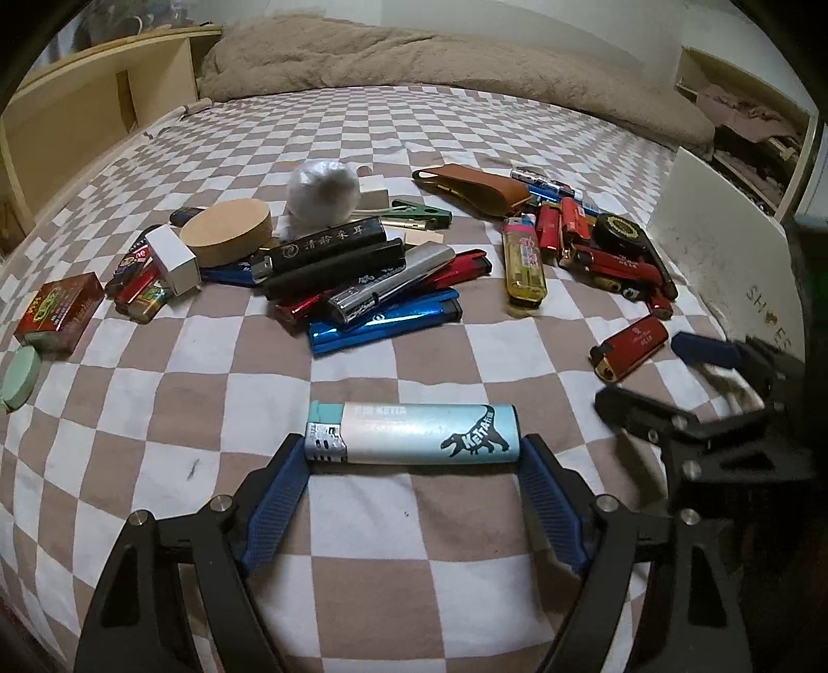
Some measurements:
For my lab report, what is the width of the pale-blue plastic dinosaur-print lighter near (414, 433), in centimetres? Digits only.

2.3

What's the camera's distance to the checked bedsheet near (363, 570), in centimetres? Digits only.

8.7

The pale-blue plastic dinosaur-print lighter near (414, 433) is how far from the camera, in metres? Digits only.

0.110

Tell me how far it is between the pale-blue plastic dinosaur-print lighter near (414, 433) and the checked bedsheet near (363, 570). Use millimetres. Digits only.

52

